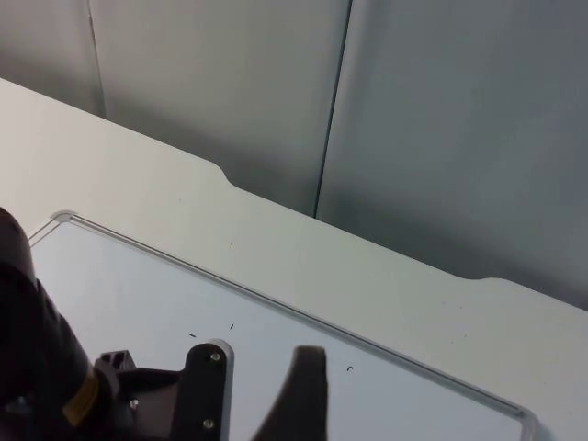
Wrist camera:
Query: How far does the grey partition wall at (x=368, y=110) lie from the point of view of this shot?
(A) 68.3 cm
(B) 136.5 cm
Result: A
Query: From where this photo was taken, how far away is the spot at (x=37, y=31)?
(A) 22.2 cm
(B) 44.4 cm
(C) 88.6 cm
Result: C
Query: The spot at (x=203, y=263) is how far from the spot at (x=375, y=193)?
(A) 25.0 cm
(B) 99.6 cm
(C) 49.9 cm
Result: A
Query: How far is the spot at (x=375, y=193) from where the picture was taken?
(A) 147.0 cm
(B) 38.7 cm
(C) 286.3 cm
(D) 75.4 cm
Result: D
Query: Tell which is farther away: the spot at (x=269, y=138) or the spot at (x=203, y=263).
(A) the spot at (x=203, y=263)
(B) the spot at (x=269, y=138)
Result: B
